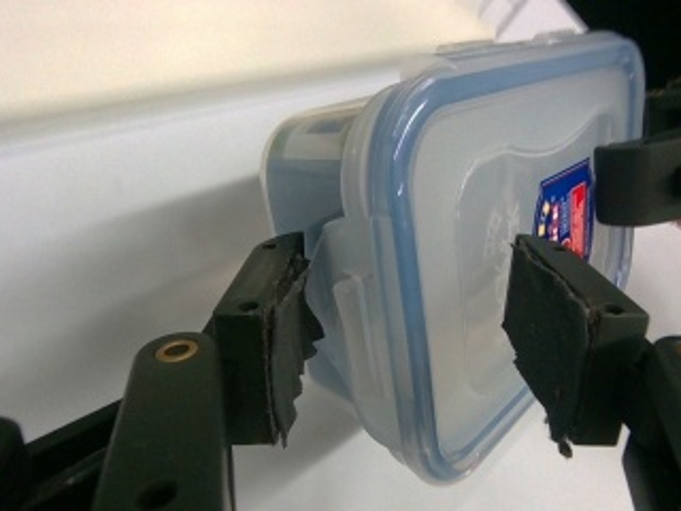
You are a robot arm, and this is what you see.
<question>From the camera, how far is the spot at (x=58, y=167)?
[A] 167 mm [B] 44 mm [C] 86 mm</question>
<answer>[A] 167 mm</answer>
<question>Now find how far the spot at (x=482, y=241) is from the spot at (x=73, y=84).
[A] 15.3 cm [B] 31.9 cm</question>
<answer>[A] 15.3 cm</answer>
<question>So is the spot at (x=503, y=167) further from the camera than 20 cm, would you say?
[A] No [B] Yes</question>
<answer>[A] No</answer>
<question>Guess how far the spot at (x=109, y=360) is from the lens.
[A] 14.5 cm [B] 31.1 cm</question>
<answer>[A] 14.5 cm</answer>
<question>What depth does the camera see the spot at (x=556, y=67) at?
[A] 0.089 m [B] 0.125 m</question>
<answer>[B] 0.125 m</answer>
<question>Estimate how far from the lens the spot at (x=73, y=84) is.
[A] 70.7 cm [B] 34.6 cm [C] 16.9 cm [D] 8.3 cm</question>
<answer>[C] 16.9 cm</answer>
